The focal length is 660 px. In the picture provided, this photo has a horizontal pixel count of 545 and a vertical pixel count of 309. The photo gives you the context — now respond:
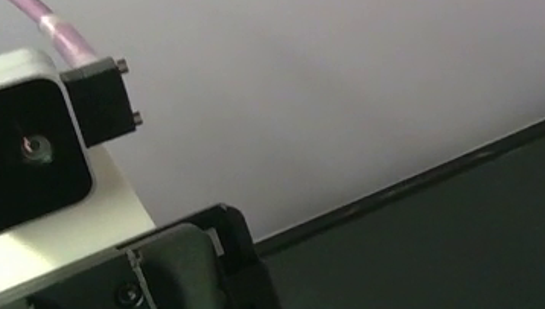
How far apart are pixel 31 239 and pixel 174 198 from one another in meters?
0.556

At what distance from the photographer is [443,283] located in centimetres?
68.0

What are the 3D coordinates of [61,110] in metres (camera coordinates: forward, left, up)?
(0.183, 0.057, 0.012)

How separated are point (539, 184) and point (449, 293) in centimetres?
19.2

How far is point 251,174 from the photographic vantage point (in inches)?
30.95

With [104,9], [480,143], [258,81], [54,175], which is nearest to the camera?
[54,175]

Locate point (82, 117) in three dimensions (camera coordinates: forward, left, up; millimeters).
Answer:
(196, 55, 11)

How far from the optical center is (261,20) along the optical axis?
67.8cm

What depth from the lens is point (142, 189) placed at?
74.4 centimetres

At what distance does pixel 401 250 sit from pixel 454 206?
89mm

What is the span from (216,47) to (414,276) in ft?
1.034

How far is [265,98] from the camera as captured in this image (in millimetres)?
734

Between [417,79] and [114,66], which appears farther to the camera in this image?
[417,79]

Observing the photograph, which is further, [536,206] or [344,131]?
[344,131]

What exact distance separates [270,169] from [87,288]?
600 mm

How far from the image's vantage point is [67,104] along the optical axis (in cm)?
18.3

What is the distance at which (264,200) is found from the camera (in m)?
0.815

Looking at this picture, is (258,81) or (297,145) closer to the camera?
(258,81)

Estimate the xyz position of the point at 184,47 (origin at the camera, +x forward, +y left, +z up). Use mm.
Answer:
(665, 87, 108)

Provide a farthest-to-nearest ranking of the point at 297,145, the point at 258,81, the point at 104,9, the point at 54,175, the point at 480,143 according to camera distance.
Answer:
the point at 480,143 > the point at 297,145 > the point at 258,81 > the point at 104,9 > the point at 54,175

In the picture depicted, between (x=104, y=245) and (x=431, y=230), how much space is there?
1.885 feet

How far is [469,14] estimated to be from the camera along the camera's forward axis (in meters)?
0.767

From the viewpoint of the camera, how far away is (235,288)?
0.214 metres
